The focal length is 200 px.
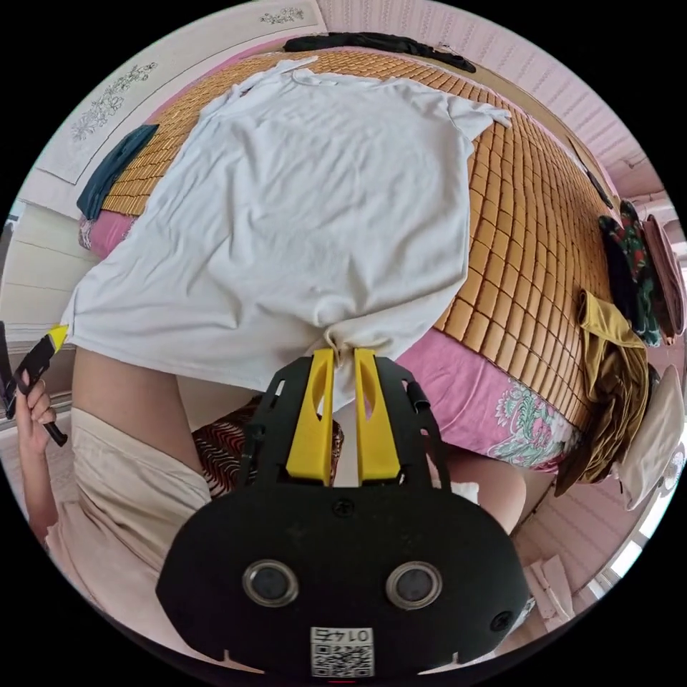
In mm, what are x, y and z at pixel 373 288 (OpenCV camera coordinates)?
(20, -43, 138)

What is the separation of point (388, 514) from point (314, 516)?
19 millimetres

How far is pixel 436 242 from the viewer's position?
137 millimetres

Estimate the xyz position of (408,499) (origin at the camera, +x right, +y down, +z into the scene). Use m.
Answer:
(0.017, 0.041, 0.045)

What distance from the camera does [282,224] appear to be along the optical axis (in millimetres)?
144

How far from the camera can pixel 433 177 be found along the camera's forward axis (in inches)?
5.17

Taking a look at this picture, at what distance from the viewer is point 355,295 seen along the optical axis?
14.0 centimetres

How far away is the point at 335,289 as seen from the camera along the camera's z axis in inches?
5.56

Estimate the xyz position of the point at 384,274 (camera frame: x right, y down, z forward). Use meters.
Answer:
(0.028, -0.055, 0.138)

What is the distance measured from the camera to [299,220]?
14.3 cm

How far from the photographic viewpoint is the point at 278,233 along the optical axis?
0.474 ft

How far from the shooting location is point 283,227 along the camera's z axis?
0.473ft

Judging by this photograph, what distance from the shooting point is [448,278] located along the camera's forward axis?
136 mm
